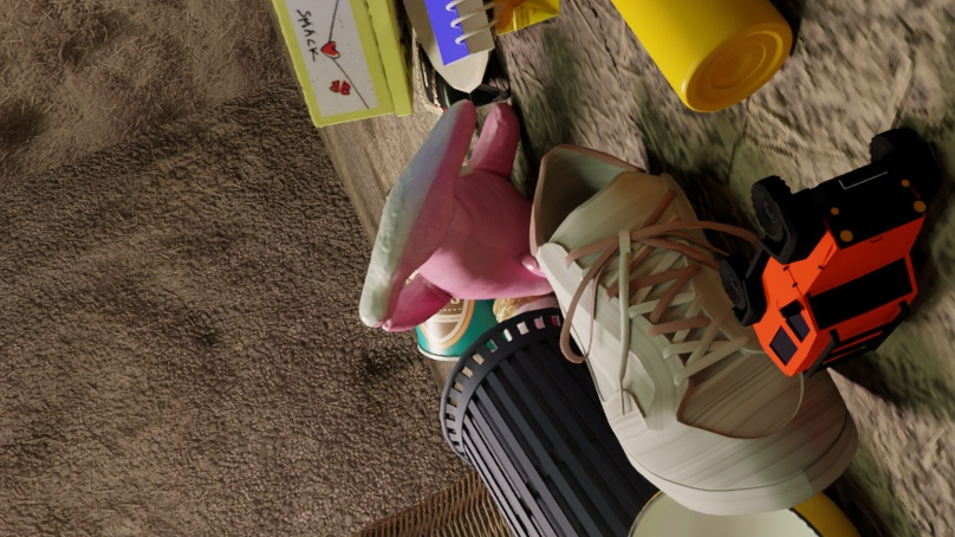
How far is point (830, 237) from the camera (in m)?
0.327
